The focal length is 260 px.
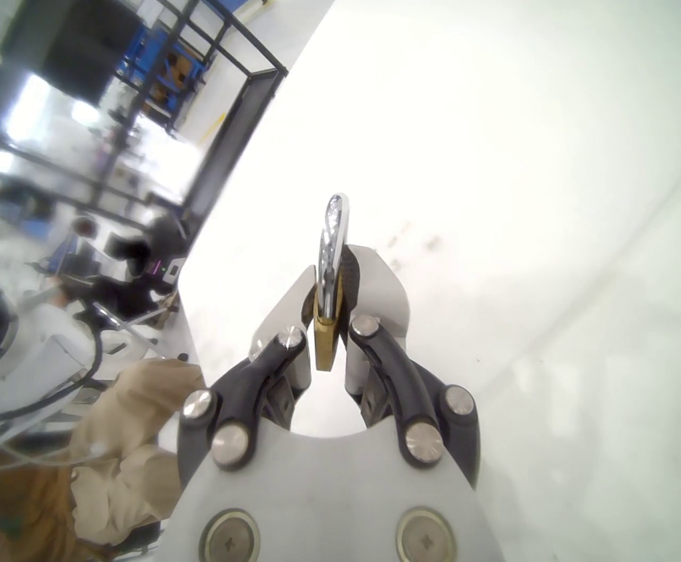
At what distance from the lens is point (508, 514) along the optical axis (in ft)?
0.347

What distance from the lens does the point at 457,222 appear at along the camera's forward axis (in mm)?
159

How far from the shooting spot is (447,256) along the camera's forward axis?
15.7 cm

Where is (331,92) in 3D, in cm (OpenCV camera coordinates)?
(-0.8, -21.2, 29.8)

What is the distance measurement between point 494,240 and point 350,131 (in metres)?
0.181

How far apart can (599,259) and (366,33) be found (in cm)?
33.1

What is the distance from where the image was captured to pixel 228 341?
11.30 inches

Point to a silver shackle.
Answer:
(335,234)

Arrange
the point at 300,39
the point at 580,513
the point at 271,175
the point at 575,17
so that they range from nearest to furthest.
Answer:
1. the point at 580,513
2. the point at 575,17
3. the point at 271,175
4. the point at 300,39

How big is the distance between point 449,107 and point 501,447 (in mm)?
217

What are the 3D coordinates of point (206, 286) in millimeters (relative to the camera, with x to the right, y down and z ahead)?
(-189, 23, 361)

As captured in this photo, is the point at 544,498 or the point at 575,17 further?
the point at 575,17

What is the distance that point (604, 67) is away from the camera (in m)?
0.125

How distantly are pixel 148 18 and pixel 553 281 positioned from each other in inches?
141.90

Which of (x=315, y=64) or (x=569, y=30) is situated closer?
(x=569, y=30)

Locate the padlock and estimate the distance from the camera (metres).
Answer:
(326,340), 0.100 metres

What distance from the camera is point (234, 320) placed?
0.948ft

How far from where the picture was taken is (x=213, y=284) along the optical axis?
1.148 ft

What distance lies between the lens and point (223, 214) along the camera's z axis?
394 millimetres
